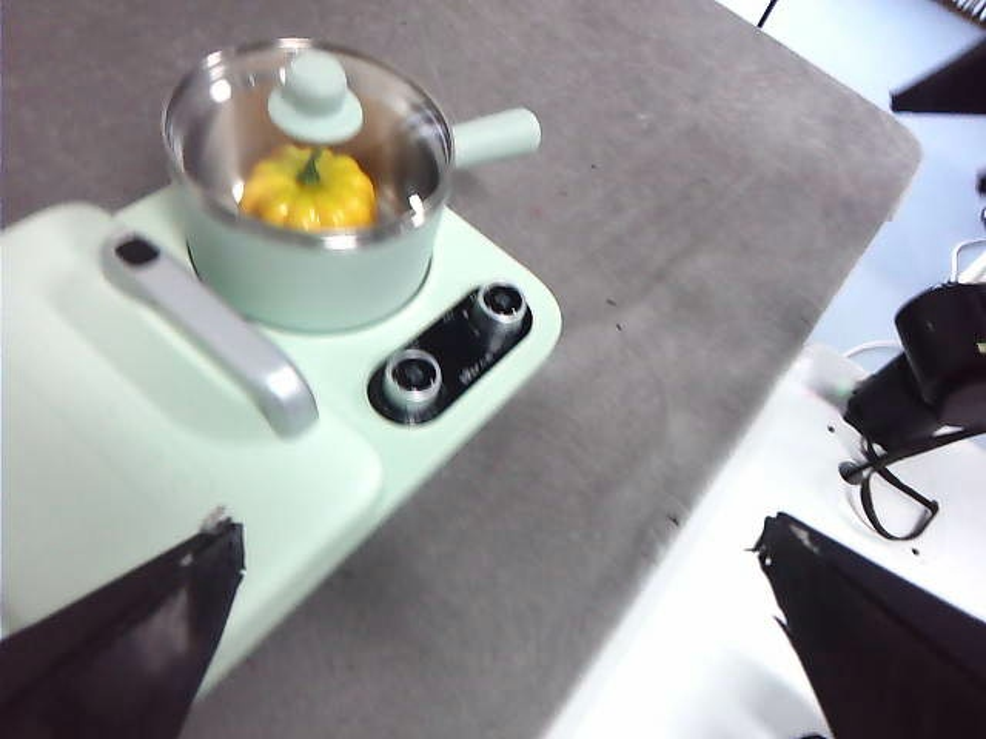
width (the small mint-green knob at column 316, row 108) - 0.04 meters
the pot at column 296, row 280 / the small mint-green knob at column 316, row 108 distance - 0.09 meters
